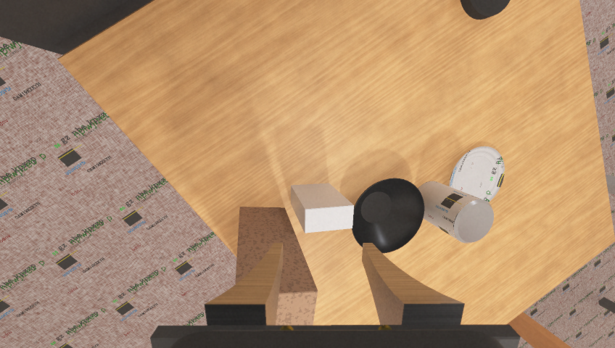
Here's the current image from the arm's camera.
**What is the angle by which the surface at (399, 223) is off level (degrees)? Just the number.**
46

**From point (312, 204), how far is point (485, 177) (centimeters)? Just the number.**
40

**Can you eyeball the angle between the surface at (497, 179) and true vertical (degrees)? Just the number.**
71

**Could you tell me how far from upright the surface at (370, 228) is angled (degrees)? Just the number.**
48

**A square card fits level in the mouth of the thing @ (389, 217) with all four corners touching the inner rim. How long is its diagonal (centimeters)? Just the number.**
13

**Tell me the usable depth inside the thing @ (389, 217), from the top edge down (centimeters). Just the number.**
4

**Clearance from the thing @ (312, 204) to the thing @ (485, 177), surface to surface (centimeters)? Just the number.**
24

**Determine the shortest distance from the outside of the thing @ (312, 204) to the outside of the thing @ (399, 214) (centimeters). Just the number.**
3

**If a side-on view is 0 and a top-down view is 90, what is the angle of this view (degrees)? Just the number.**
70

